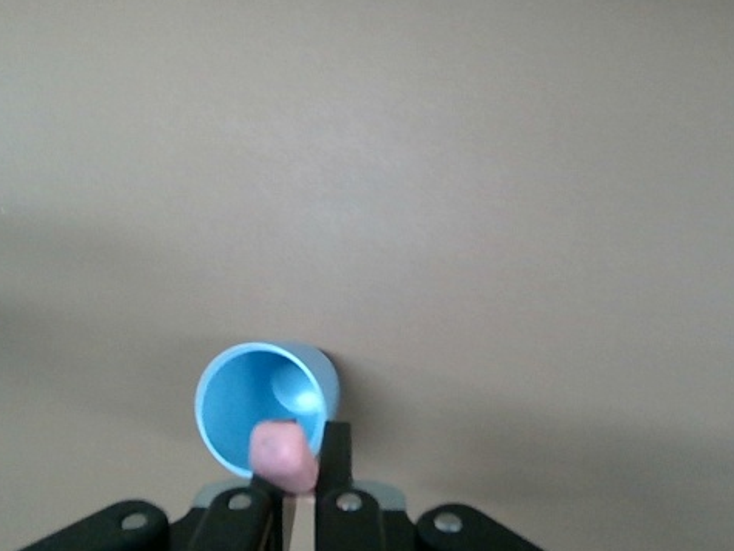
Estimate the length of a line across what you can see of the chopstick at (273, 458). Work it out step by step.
Actual span: about 1.5 cm
Endpoints: (250, 458), (316, 458)
Span in the image = 316 - 250 = 66 px
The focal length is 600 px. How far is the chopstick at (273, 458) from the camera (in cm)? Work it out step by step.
Distance from the camera = focal length * actual span / span in the image = 600 * 1.5 / 66 = 13.6 cm
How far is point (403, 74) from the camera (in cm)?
44.9
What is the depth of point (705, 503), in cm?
40.4
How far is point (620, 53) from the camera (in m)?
0.42
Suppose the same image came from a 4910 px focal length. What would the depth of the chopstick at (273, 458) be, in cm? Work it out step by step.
Distance from the camera = focal length * actual span / span in the image = 4910 * 1.5 / 66 = 111.6 cm
